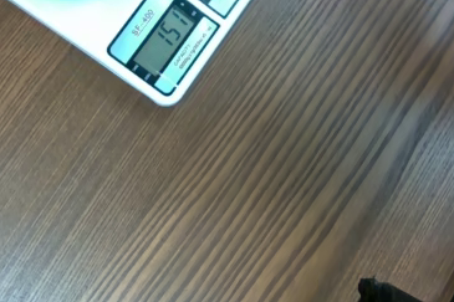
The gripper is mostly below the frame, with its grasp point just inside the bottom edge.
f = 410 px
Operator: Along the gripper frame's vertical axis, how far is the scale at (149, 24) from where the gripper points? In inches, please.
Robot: 1.2 inches up
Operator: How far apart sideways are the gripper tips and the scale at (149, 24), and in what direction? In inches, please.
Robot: 0.8 inches left
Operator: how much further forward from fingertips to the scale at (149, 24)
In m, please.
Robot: 0.225 metres
